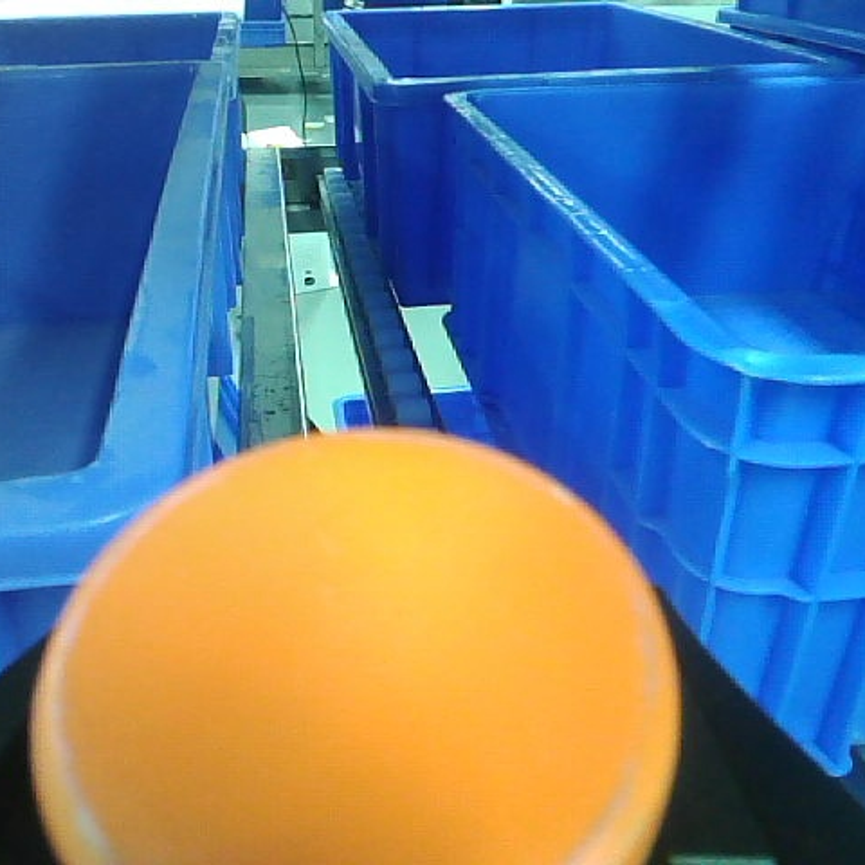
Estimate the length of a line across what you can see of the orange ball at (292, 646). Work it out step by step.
True size ≈ 5.6 cm
Opposite edges: (47, 646), (673, 646)
Apparent size = 673 - 47 = 626 px
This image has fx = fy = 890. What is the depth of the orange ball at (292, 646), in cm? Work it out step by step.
Distance from the camera = focal length × true size / apparent size = 890 × 5.6 / 626 = 8.0 cm
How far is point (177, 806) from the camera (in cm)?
6.7
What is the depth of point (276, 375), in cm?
54.3
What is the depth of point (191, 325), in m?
0.247
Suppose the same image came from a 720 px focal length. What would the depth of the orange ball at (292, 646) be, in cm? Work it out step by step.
Distance from the camera = focal length × true size / apparent size = 720 × 5.6 / 626 = 6.4 cm
